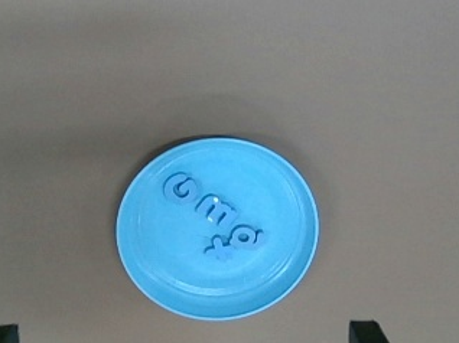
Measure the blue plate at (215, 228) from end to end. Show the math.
Real span ≈ 19.7 cm
Edges: (117, 229), (318, 229)
Span in pixels = 318 - 117 = 201 px
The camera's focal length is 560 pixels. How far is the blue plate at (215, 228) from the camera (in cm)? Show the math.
Depth = focal length × real span / span in pixels = 560 × 19.7 / 201 = 54.9 cm
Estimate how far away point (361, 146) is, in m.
0.55
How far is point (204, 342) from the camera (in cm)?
61.0
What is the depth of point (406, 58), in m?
0.53
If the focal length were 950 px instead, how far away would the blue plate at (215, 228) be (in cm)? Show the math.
Depth = focal length × real span / span in pixels = 950 × 19.7 / 201 = 93.1 cm
